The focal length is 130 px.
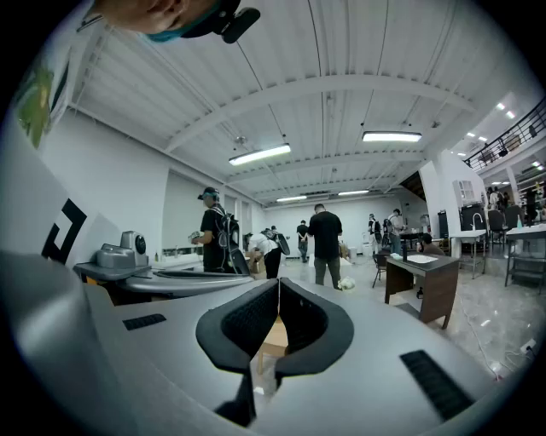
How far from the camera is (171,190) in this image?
219.7 cm

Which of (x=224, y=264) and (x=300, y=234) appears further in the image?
(x=300, y=234)

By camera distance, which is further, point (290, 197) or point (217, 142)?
point (290, 197)

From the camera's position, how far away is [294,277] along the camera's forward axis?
3129mm

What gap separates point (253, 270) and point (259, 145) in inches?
124.61

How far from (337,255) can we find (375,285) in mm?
1325

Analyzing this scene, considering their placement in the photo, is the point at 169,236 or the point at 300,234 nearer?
the point at 169,236

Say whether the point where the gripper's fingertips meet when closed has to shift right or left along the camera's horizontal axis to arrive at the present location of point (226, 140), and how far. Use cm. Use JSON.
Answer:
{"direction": "left", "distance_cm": 93.3}

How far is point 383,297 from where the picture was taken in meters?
1.517

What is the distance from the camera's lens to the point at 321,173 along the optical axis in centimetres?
369.1

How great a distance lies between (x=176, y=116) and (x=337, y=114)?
8.143 feet

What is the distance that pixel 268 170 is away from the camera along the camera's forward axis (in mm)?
3217

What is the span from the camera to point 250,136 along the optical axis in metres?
2.055

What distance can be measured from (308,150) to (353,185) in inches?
101.34

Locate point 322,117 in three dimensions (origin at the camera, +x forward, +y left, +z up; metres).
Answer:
(1.664, -0.687, 1.559)

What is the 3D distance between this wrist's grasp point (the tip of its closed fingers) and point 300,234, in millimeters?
4731

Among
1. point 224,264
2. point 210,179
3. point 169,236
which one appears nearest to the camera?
point 224,264

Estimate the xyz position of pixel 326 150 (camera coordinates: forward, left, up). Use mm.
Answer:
(2552, -1058, 1457)

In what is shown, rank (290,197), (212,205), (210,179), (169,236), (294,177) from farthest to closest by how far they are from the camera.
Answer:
(290,197) > (294,177) > (210,179) > (169,236) > (212,205)

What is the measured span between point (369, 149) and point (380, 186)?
269.0 centimetres

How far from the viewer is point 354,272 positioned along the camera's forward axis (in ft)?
10.115

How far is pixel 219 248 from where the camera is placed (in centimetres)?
136.5

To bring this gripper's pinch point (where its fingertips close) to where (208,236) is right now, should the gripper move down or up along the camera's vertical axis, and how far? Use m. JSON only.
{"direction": "down", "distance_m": 0.168}

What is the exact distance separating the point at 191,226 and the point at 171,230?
52.5 centimetres

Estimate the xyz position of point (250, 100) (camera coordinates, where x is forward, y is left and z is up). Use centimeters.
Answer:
(127.3, 34.6, 146.5)

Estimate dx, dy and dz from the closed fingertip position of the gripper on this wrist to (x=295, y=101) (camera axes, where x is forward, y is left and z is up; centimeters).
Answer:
(129.7, -24.6, 161.8)

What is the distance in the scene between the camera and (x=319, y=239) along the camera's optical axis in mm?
1800
